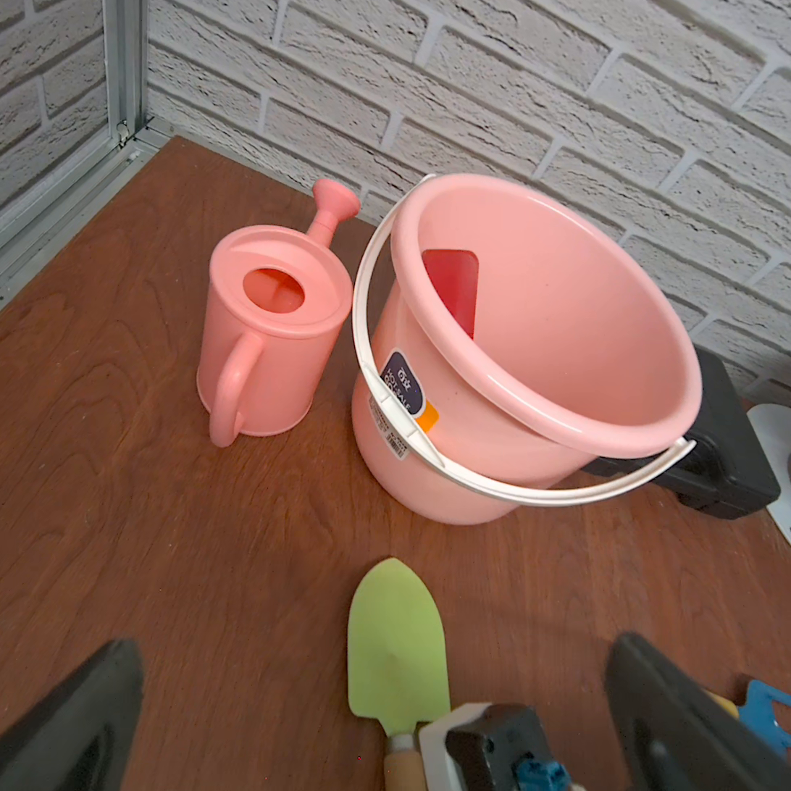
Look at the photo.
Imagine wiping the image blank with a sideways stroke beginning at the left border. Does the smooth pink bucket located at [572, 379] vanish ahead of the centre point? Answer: No.
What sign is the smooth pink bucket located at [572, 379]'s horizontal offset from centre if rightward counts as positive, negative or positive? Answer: Positive.
